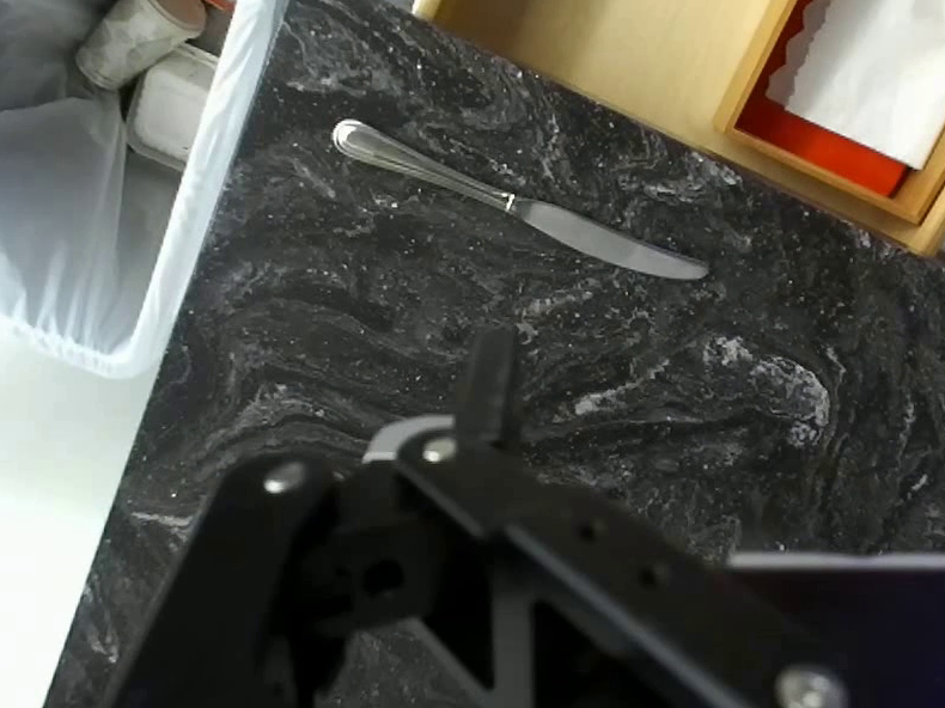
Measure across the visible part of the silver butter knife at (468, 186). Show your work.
True size: about 22.6 cm
Edge pixels: (334, 131), (694, 279)
Size in pixels = sqrt((694 - 334)^2 + (279 - 131)^2) = 389 px
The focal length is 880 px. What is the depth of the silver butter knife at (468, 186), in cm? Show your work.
Depth = focal length * true size / size in pixels = 880 * 22.6 / 389 = 51.1 cm
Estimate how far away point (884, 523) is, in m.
0.57
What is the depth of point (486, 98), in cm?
49.8
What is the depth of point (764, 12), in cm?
61.0
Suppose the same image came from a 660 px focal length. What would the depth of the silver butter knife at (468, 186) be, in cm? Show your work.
Depth = focal length * true size / size in pixels = 660 * 22.6 / 389 = 38.3 cm
